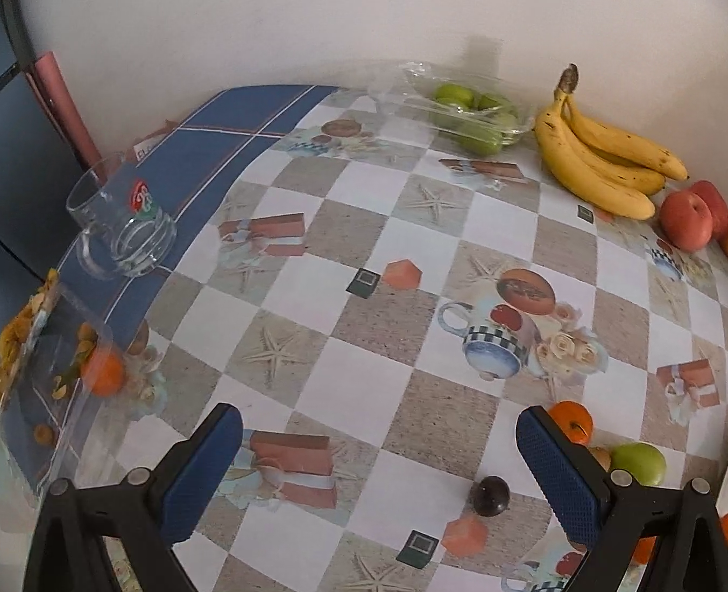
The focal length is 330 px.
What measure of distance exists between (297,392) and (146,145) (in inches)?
31.00

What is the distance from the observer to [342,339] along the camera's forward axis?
9.63 inches

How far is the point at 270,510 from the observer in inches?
7.28

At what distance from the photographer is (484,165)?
328 millimetres

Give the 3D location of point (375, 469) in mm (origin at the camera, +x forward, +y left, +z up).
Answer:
(196, -7, -113)

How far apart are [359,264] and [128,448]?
261 millimetres

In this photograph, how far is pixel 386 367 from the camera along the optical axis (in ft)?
0.759

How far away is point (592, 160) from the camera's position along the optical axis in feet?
0.949

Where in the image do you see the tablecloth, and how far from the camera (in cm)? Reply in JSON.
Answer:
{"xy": [371, 307], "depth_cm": 25.6}

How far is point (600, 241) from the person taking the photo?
0.870 feet

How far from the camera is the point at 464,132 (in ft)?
1.052

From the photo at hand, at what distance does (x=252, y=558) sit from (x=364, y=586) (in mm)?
80

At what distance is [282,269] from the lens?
28.0 cm

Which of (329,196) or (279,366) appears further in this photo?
(329,196)

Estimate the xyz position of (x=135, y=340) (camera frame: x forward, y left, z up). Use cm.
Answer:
(25.9, 21.9, -4.0)

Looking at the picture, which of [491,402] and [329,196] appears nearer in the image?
[491,402]

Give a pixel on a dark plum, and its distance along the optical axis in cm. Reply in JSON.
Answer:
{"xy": [490, 495], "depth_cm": 16.1}

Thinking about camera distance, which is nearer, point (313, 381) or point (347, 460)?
point (347, 460)

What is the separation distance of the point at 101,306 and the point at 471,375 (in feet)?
1.245
